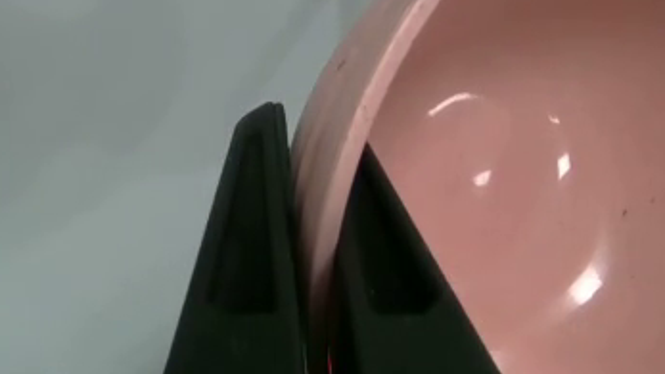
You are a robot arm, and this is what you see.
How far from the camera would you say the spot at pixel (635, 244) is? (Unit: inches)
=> The depth is 7.2 inches.
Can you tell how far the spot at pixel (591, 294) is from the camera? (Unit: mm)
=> The camera is 185 millimetres from the spot at pixel (591, 294).
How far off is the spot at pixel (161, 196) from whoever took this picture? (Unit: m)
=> Estimated at 0.271 metres.
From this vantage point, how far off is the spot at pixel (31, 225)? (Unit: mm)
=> Depth: 217 millimetres.
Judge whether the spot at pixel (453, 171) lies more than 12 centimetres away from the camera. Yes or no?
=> Yes.
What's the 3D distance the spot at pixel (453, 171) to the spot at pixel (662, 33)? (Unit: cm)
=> approx 5.9 centimetres
